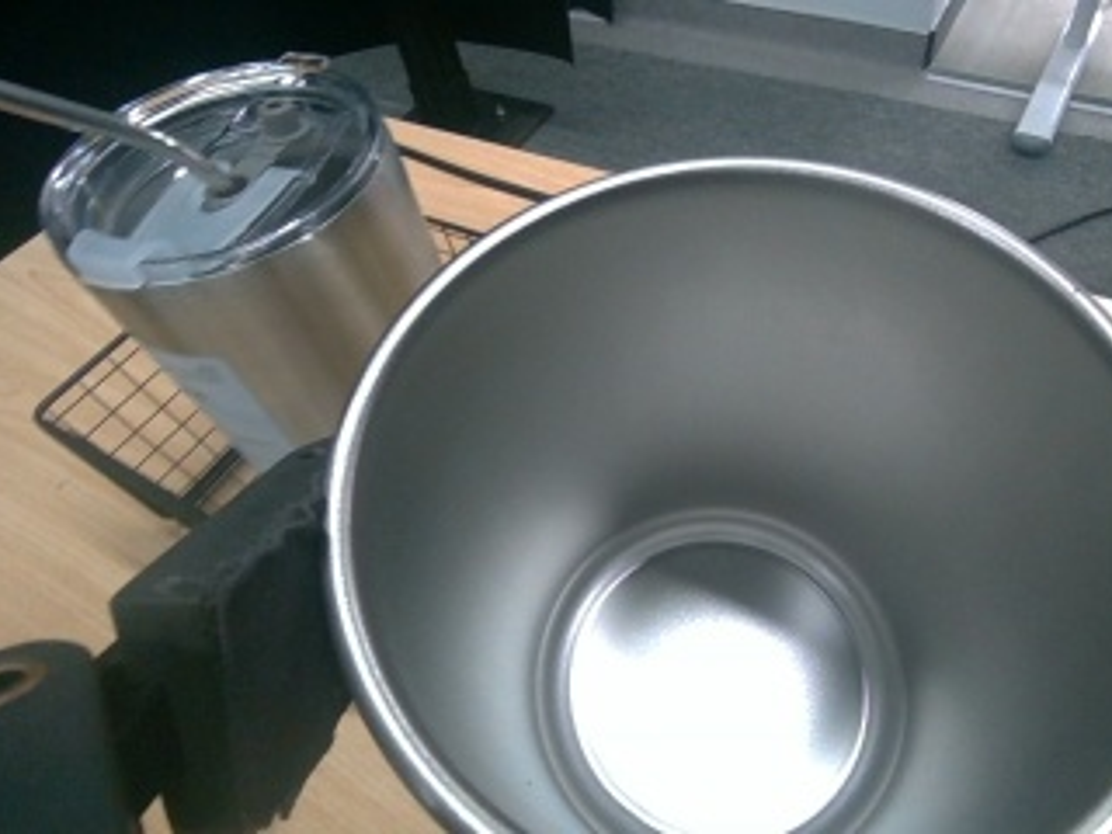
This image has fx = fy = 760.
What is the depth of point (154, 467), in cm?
34.7
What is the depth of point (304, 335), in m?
0.198
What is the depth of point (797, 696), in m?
0.104
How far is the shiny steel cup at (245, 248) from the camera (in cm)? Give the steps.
Real size ≈ 8.4 cm
Endpoints: (144, 344), (383, 121)
Apparent size = √((383 - 144)² + (344 - 121)²) = 327 px
Depth = focal length · real size / apparent size = 760 · 8.4 / 327 = 19.5 cm
